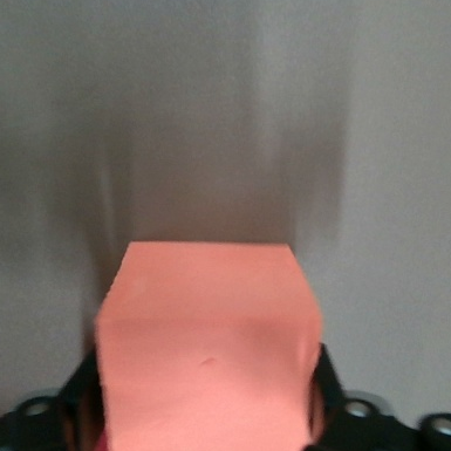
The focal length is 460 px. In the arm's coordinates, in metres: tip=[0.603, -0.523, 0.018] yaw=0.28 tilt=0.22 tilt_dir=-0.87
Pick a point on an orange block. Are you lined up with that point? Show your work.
Orange block: pixel (209, 326)
Where the gripper would land: (209, 379)
Offset right in the image ≈ 0.001 m
Offset up in the image ≈ 0.040 m
Image right, in the arm's axes = (cos(yaw), sin(yaw)) = (cos(0.28), sin(0.28)) = (0.961, 0.276)
Image up, in the arm's axes = (-sin(yaw), cos(yaw)) = (-0.276, 0.961)
Move = offset right × image right + offset up × image up = 0.001 × (0.961, 0.276) + 0.040 × (-0.276, 0.961) = (-0.010, 0.039) m
Target = tip + move = (0.603, -0.523) + (-0.010, 0.039) = (0.593, -0.484) m
Length of the move = √((-0.010)² + 0.039²) = 0.040 m
Lined up (within 0.02 m)? 0.040 ≥ 0.02, so no
